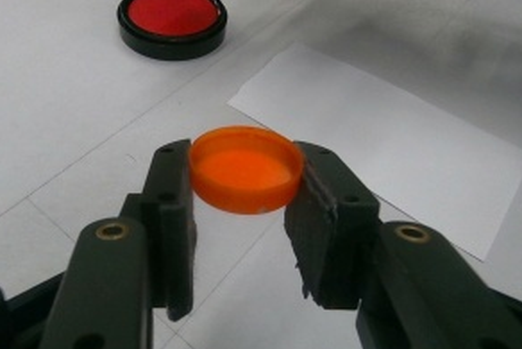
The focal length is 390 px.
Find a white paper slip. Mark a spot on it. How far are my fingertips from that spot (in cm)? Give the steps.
Where the fingertips would meet: pixel (231, 194), depth ≈ 10.8 cm
White paper slip: pixel (431, 161), depth ≈ 20.6 cm
Ahead = object depth - fingertip depth = 20.6 - 10.8 = 9.8 cm
Right of the fingertips ≈ 11.1 cm
Down from the fingertips ≈ -2.2 cm
Total distance = √(ahead² + right² + down²) = √(9.8² + 11.1² + (-2.2)²) = 15.0 cm
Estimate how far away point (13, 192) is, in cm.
17.7
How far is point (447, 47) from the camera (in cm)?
26.6
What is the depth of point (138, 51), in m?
0.235
